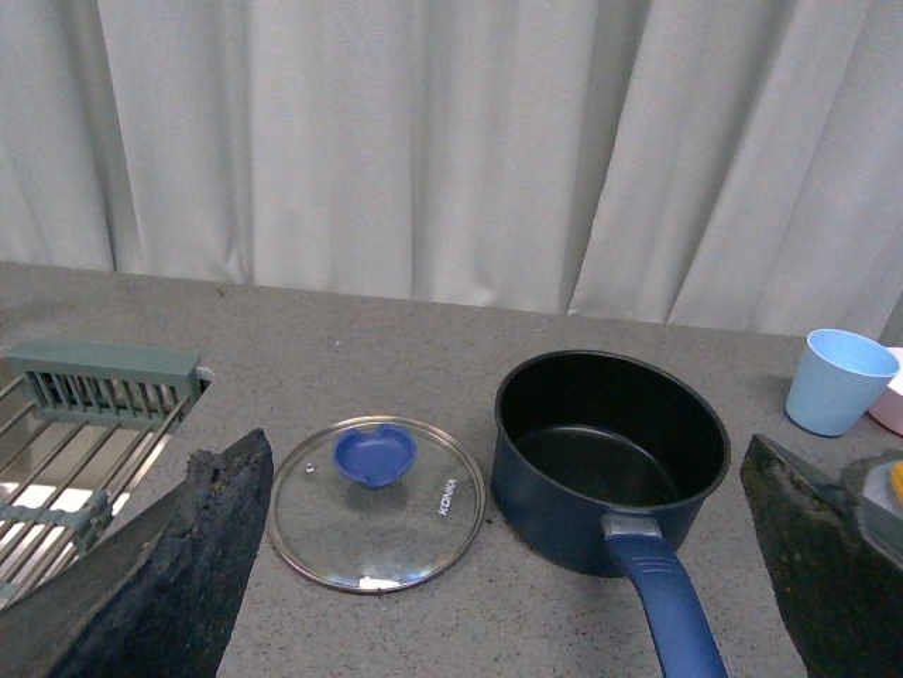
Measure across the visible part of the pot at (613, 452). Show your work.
True size ≈ 13.5 cm
Edges: (502, 511), (694, 514)
Size in pixels = √((694 - 502)² + (514 - 511)²) = 192 px
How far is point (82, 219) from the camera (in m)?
0.710
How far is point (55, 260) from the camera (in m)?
0.745
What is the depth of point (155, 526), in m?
0.072
